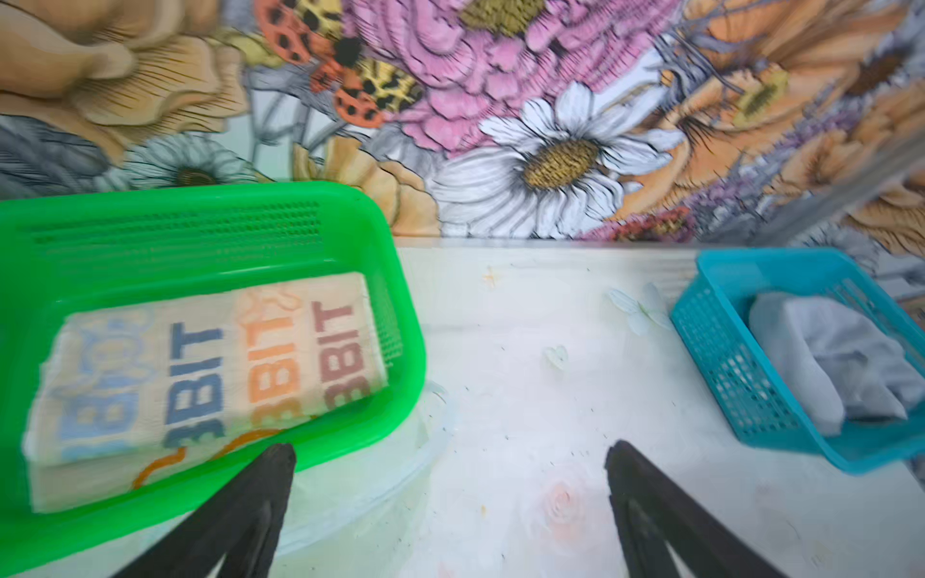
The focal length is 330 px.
> Would the towel at pixel [175, 380] be close enough for the gripper fingertips to reach if they can move at most 58 centimeters in a straight line? Answer yes or no.
Yes
> Is the green basket at pixel [107, 249] located at a straight-line distance of at most 17 centimeters from the gripper's fingertips? Answer yes or no.
No
